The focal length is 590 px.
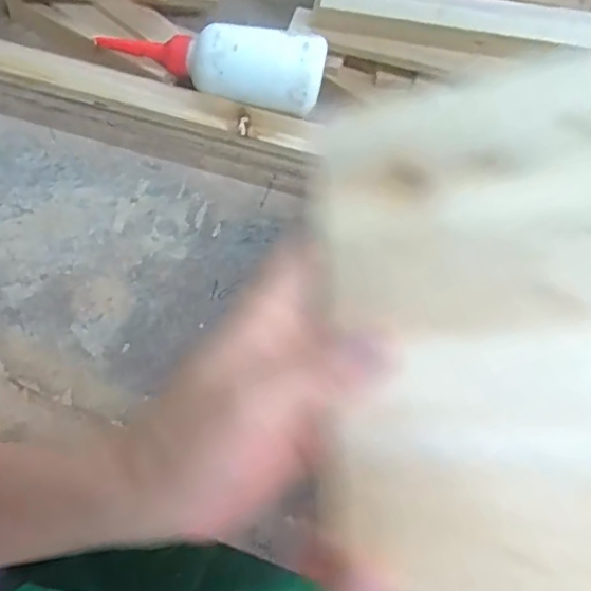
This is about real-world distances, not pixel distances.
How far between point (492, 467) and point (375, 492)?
43mm

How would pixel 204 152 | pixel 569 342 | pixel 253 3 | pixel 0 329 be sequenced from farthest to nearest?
1. pixel 253 3
2. pixel 204 152
3. pixel 0 329
4. pixel 569 342

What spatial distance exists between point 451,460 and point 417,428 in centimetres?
1.6

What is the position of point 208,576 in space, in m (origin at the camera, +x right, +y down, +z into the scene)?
(-0.068, 0.215, 0.456)

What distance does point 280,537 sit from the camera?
367mm

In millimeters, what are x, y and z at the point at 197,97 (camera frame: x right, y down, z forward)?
(-76, -151, 443)

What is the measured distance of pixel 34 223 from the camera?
420 millimetres

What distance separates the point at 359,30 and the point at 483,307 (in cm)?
31.5

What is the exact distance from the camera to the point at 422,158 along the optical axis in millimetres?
248

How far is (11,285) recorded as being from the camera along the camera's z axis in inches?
15.66

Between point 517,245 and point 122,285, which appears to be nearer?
point 517,245

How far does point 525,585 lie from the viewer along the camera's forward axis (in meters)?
0.21

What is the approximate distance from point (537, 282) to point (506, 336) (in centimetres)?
2.3

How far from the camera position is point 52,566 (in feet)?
1.37

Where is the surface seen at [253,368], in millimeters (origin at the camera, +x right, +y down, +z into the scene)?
(-16, 27, 219)

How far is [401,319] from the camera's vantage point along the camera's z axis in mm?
234

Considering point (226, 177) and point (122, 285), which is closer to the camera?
point (122, 285)

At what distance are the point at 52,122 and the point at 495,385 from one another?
0.39m

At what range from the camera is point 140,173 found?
0.44 metres

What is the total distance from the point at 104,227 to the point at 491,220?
0.932ft

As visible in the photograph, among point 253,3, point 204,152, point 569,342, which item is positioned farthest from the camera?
point 253,3

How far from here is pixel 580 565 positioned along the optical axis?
0.687ft

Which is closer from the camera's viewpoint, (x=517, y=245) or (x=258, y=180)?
(x=517, y=245)
